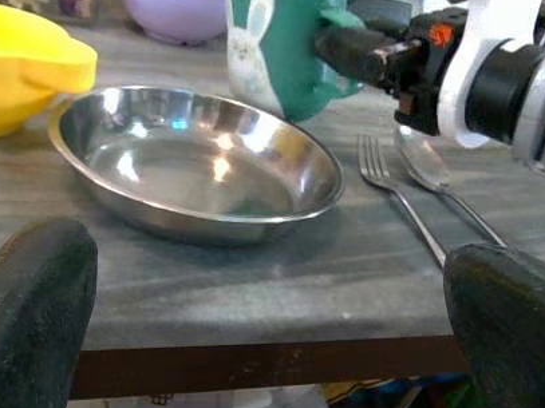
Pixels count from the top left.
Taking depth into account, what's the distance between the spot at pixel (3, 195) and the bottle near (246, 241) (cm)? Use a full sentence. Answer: No bottle in view, so I can't say.
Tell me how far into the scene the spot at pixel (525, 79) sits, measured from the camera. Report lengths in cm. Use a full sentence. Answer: The spot at pixel (525, 79) is at a depth of 24.0 cm.
